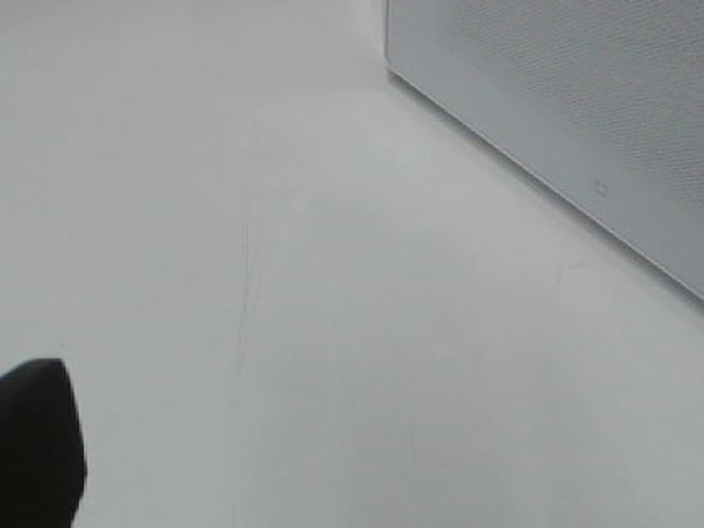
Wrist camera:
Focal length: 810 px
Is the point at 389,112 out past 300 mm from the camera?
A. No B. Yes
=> B
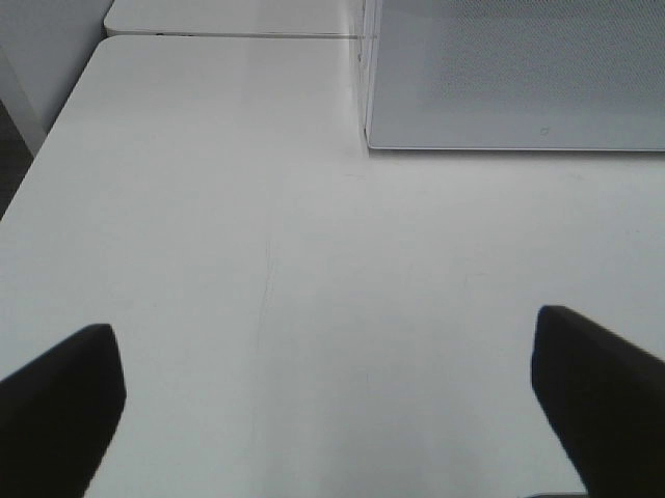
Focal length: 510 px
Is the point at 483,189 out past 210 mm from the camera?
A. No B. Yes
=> B
